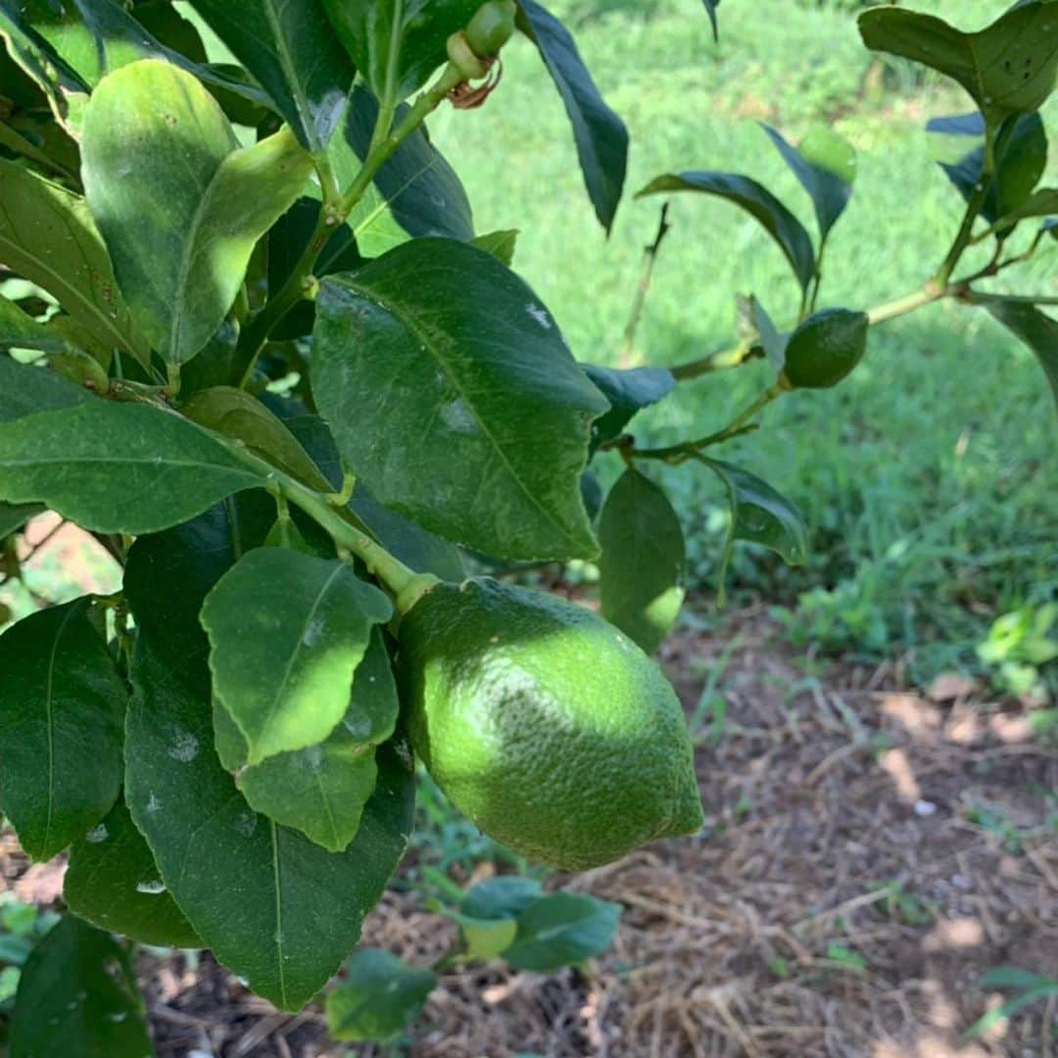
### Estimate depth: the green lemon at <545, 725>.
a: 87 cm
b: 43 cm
b: 43 cm

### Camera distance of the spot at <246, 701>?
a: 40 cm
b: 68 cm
a: 40 cm

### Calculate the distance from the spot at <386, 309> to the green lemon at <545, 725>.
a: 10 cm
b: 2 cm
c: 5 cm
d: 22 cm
a: 10 cm

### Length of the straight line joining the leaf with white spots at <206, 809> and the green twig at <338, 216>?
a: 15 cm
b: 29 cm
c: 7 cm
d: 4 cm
a: 15 cm

